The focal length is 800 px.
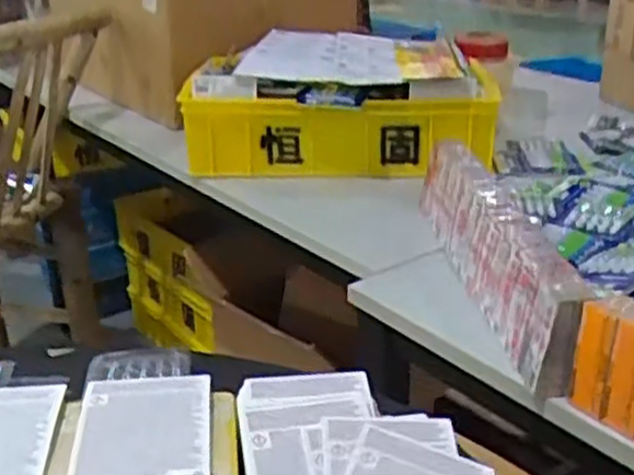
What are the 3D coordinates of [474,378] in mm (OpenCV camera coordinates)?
(172, 154, 871)

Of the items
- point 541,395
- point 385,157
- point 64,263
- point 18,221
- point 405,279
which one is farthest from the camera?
point 64,263

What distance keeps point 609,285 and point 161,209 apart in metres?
1.462

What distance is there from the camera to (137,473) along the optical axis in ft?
2.158

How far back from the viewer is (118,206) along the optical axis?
2247 mm

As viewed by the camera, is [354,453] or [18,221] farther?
[18,221]

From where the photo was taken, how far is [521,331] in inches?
33.12

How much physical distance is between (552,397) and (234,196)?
0.699 meters

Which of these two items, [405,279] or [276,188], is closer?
[405,279]

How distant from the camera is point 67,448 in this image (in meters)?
0.688

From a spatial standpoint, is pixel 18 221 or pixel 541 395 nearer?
pixel 541 395

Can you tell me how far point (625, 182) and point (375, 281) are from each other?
534mm

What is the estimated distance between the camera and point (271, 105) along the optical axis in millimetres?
1327

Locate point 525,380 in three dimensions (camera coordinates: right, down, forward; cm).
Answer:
(21.8, 15.0, 83.4)

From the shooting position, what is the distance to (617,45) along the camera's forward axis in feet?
5.626

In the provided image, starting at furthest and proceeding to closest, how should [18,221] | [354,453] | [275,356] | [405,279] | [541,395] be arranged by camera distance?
[18,221], [275,356], [405,279], [541,395], [354,453]

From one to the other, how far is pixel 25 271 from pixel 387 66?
72.48 inches

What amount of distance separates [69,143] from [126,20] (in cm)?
50.5

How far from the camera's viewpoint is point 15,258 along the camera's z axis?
107.17 inches

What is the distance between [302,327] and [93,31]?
2.700 feet

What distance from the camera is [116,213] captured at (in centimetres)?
223.7

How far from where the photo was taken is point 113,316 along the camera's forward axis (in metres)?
2.461

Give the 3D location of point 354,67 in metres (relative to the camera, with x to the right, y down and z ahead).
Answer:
(0.063, -0.287, 1.345)
